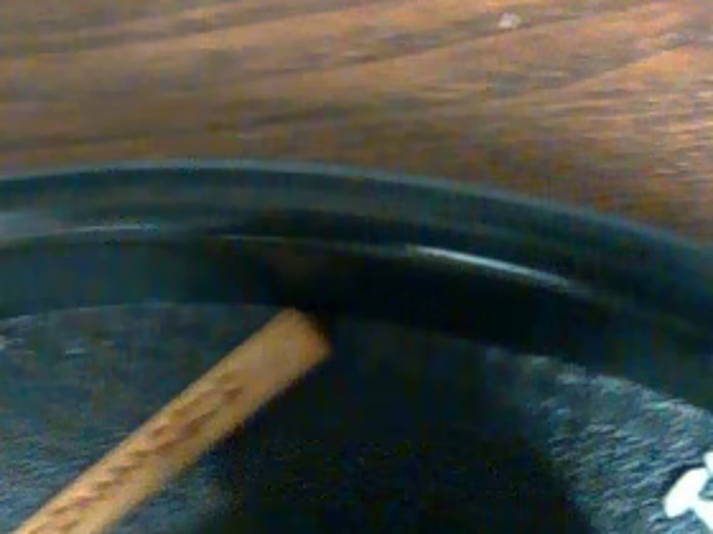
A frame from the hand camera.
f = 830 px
Pixel (103, 410) lies at roughly 0.115 meters from the camera.
Pixel (42, 240) appears at a camera distance of 0.101 meters.
Pixel (546, 80) has a depth from the camera of 0.109 meters.
Measured in 3D, the distance from pixel (418, 186) to pixel (617, 324) is 0.025 meters.
